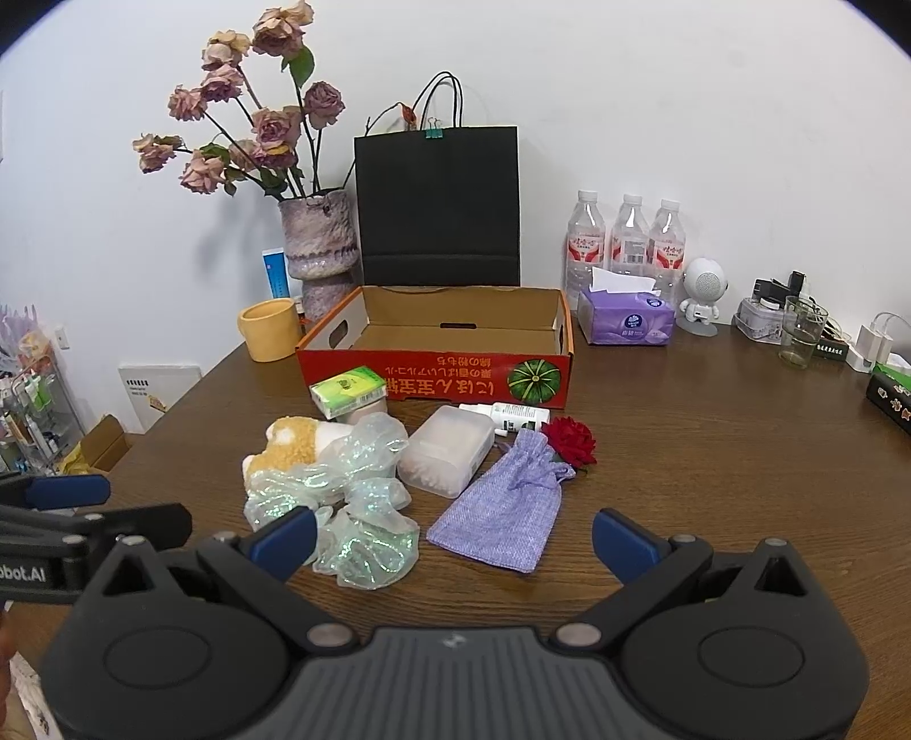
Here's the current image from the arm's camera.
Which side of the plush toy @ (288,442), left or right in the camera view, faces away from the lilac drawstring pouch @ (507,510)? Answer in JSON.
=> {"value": "left"}
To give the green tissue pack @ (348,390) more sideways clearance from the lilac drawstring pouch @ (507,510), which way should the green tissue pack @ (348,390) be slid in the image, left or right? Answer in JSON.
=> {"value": "left"}
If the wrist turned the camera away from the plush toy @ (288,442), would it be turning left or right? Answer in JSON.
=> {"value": "right"}
